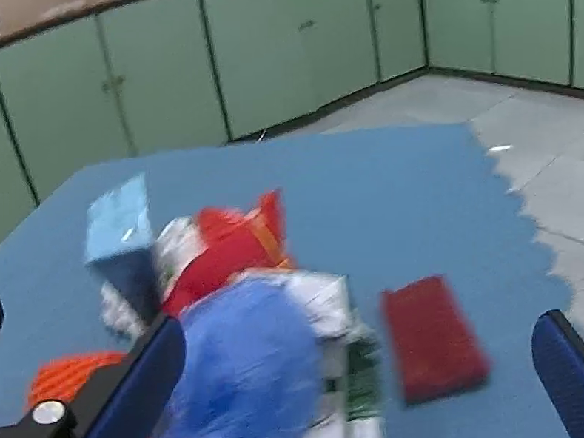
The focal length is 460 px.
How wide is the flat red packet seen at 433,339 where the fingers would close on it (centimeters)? A gripper closing on the flat red packet seen at 433,339 needs an opening of about 4.6 centimeters.
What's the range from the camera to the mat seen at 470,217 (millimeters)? Seen from the camera, the mat seen at 470,217 lies at a depth of 345 millimeters.
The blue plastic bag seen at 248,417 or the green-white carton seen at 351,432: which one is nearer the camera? Between the blue plastic bag seen at 248,417 and the green-white carton seen at 351,432, the lens is nearest to the blue plastic bag.
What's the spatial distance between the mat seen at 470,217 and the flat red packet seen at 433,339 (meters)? Taking depth into account, the mat seen at 470,217 and the flat red packet seen at 433,339 are 0.131 meters apart.
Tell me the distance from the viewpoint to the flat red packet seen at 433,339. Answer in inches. The estimated depth of the flat red packet seen at 433,339 from the camera is 9.4 inches.
